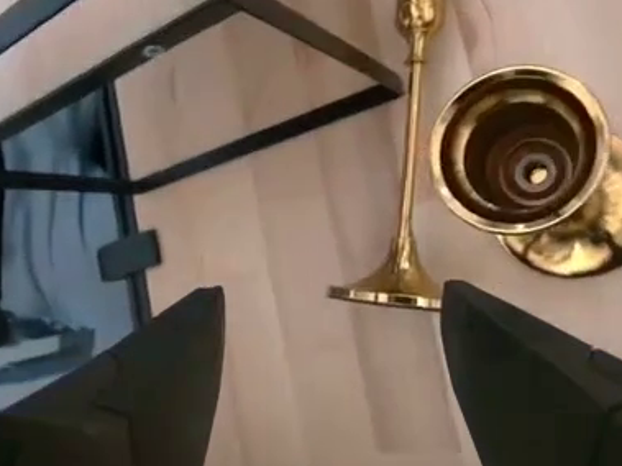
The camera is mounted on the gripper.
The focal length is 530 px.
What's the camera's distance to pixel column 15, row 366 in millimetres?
about 709 mm
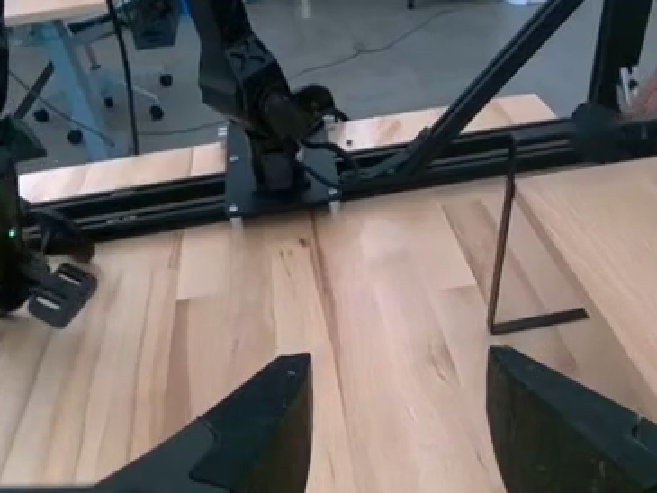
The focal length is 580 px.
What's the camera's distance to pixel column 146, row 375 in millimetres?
about 489 mm
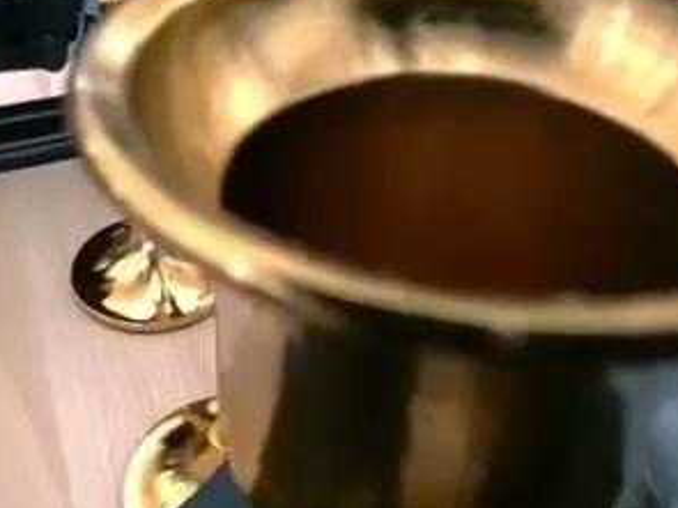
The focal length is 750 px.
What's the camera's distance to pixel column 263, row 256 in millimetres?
about 48 mm
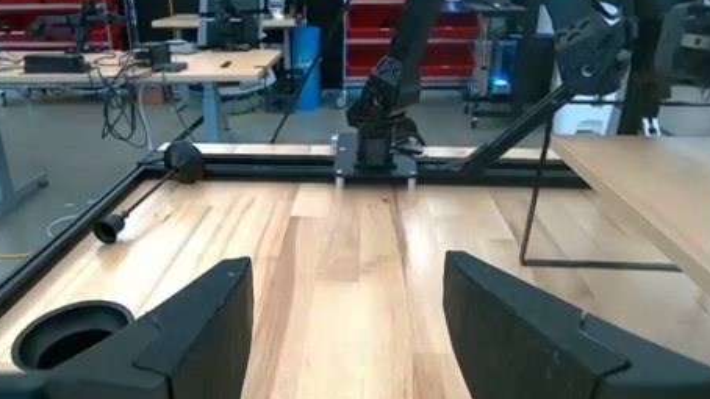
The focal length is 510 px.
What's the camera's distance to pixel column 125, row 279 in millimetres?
about 521 mm
